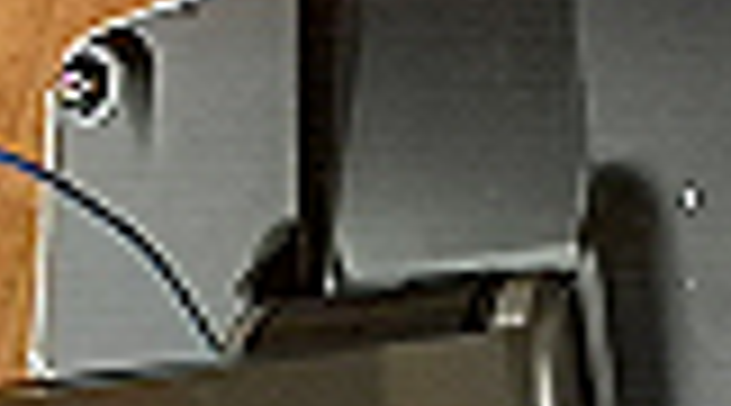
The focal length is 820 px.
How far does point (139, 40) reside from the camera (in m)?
0.629

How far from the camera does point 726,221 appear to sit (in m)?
0.383

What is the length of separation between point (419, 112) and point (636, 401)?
238 millimetres

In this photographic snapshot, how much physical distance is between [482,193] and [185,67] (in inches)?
9.50

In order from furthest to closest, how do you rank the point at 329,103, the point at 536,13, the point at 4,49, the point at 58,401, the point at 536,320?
1. the point at 4,49
2. the point at 329,103
3. the point at 536,13
4. the point at 536,320
5. the point at 58,401

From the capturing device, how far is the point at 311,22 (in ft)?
1.867

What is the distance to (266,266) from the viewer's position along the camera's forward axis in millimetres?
528

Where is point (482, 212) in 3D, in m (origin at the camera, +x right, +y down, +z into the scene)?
(0.070, 0.005, 0.482)

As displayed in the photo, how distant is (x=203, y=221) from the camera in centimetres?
56.8

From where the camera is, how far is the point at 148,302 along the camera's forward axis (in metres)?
0.578

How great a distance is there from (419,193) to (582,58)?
13.4cm

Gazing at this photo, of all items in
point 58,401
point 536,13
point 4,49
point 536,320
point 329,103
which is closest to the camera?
point 58,401

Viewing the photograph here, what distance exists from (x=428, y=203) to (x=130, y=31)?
27.0 cm

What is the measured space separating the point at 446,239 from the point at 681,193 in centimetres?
14.9

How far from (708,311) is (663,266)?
32 mm

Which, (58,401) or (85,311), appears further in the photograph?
(85,311)

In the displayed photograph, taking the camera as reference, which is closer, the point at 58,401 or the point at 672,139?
the point at 58,401

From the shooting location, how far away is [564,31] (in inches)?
19.16

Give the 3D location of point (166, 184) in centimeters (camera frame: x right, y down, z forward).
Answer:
(-13.2, -1.2, 59.1)

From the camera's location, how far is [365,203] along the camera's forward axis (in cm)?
53.6

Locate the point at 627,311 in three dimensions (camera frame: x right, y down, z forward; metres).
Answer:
(0.131, 0.055, 0.394)

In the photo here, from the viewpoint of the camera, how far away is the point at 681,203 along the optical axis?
1.299ft

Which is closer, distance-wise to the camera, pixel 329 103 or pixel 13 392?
pixel 13 392
